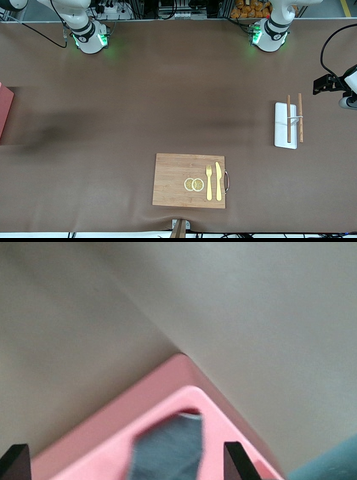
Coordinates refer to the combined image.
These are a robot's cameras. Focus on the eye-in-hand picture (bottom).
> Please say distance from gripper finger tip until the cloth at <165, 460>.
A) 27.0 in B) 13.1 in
B
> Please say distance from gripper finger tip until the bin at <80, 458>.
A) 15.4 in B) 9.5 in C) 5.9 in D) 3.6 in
B
